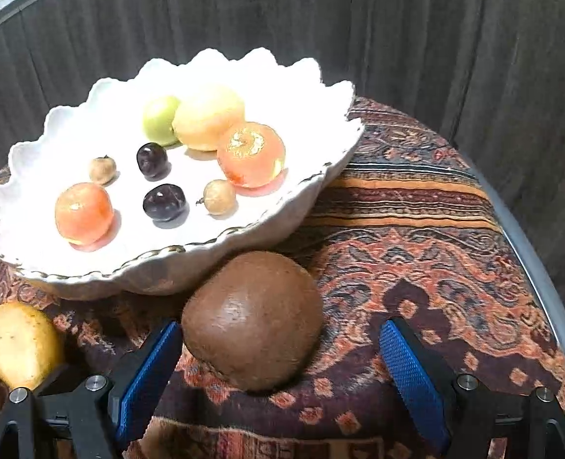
Estimate the camera's range to the surface at (304, 456). Use a full sentence.
Answer: Relative to the camera, the surface at (304, 456) sits at a depth of 10.5 cm.
Say whether the surface at (220, 326) is located less than 30 cm from the camera that shot this. Answer yes or no.
Answer: yes
Give a pixel on a bowl, and its distance along the optical axis in cm.
Answer: (32, 175), 19.0 cm
I'm trying to figure out if the brown round fruit at (254, 322) or the surface at (364, 331) is closer to the camera. Which? Use a full sentence.
Answer: The nearer to the camera, of the brown round fruit at (254, 322) and the surface at (364, 331), is the brown round fruit at (254, 322).
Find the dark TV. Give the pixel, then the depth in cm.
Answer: I don't see the dark TV anywhere in the frame.
